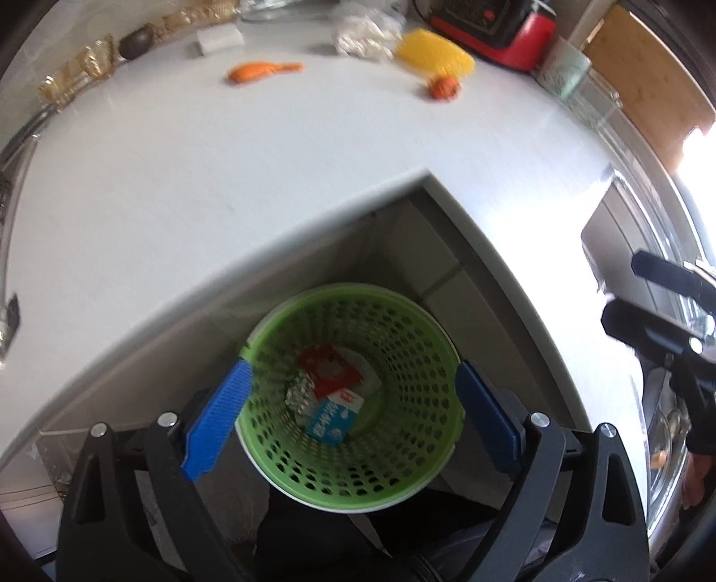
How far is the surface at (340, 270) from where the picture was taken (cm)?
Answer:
32.3
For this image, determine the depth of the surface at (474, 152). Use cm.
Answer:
21.1
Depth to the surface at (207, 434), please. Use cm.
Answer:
7.1
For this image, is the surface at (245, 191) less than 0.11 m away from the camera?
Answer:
no
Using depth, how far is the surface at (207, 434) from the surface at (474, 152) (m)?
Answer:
0.272
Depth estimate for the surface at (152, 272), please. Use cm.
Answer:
13.8
